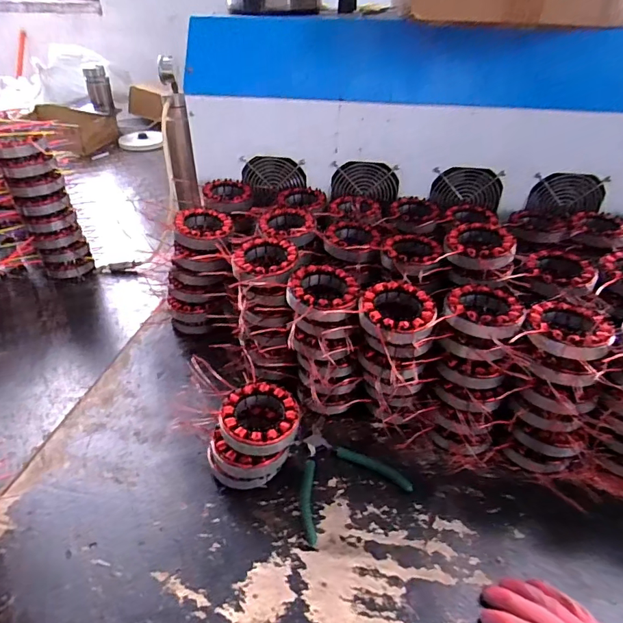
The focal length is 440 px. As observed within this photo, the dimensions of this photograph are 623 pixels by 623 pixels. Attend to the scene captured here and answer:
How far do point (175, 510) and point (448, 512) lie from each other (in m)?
0.306

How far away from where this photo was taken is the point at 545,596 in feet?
1.330

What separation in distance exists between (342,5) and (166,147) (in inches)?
14.86

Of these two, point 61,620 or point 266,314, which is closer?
point 61,620

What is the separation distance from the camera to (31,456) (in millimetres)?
535

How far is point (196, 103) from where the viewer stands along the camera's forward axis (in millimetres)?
725

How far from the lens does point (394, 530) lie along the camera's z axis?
0.480 m

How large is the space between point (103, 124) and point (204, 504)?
4.495ft

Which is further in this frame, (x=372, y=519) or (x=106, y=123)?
(x=106, y=123)

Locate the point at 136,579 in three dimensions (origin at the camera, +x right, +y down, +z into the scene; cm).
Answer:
(-17.1, 26.3, 43.2)

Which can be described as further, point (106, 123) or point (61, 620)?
point (106, 123)

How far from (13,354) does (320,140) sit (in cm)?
59.0

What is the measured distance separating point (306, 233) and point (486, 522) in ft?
1.392

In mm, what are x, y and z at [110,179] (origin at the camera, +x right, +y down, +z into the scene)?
(-591, -387, 1297)

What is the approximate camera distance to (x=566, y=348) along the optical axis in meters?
0.459

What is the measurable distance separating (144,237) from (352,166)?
52.1cm

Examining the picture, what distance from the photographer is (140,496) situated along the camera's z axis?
1.652ft

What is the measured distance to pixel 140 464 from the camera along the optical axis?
53.7 cm

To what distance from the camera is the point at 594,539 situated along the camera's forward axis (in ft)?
1.535

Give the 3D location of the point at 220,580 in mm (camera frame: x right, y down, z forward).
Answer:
(-88, 263, 430)

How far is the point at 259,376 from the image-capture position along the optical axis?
0.628 meters

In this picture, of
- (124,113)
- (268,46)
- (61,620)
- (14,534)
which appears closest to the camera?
(61,620)

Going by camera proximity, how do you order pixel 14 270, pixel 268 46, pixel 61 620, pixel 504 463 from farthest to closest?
pixel 14 270, pixel 268 46, pixel 504 463, pixel 61 620
